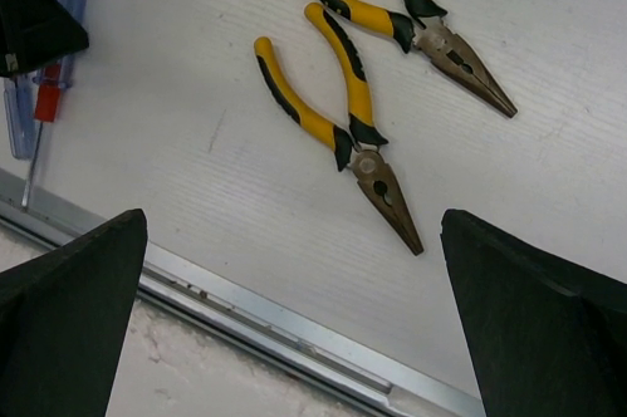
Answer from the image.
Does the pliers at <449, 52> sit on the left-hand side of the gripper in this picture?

no

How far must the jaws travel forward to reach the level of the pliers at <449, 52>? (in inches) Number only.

5.7

